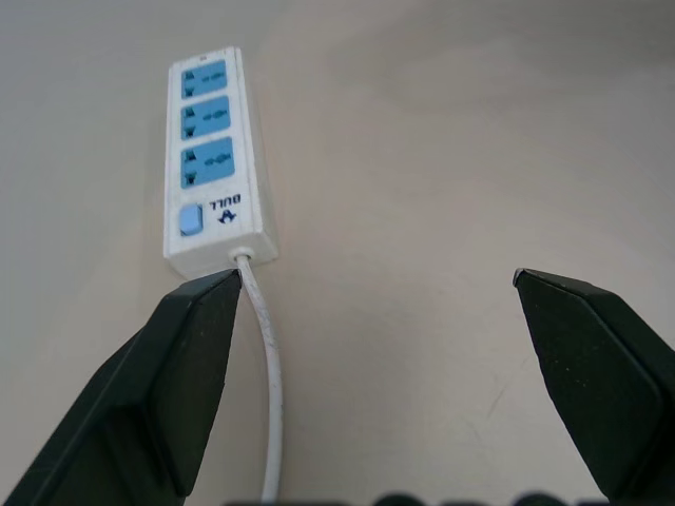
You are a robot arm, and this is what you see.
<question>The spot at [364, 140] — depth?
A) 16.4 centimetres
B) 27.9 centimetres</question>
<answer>B) 27.9 centimetres</answer>
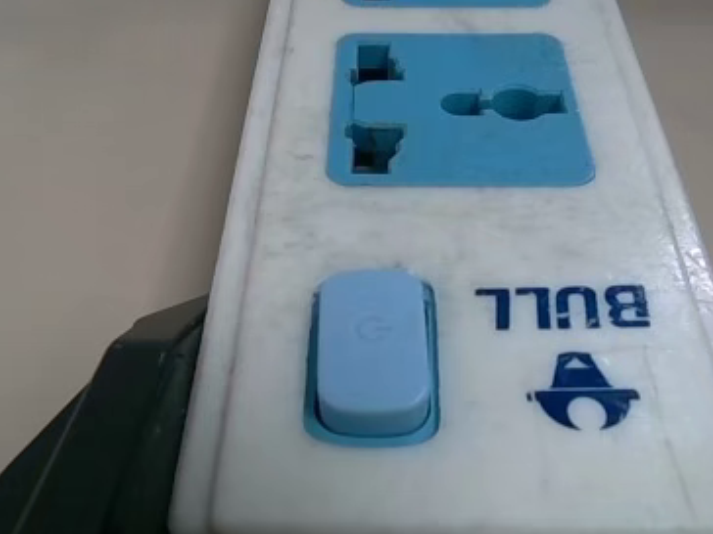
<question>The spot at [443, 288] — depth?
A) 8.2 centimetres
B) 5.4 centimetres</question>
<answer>A) 8.2 centimetres</answer>
